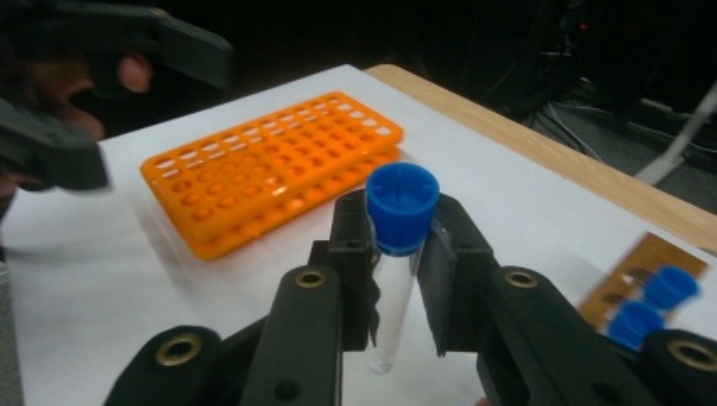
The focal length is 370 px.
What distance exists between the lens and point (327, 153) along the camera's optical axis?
1.205 ft

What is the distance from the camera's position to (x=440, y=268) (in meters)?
0.079

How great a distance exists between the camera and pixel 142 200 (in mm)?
380

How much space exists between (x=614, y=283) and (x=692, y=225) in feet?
0.908

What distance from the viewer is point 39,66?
0.179 metres

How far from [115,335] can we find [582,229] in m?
0.415

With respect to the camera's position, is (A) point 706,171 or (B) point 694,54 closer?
(A) point 706,171

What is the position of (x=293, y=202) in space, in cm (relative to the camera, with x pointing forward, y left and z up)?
(34.9, 6.1, 0.0)

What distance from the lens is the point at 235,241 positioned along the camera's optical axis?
0.317m

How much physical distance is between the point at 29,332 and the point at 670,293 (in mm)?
404

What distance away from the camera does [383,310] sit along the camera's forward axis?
0.097 m

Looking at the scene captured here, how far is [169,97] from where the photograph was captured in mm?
1053

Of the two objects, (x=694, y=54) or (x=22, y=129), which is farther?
(x=694, y=54)

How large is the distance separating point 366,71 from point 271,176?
398mm

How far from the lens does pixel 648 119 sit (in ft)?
5.737

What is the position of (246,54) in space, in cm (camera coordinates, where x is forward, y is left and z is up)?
(119.1, 36.2, 47.9)

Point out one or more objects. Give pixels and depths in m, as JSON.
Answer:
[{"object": "empty orange rack", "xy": [269, 170], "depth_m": 0.347}]

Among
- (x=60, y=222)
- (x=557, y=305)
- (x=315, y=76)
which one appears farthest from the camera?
(x=315, y=76)
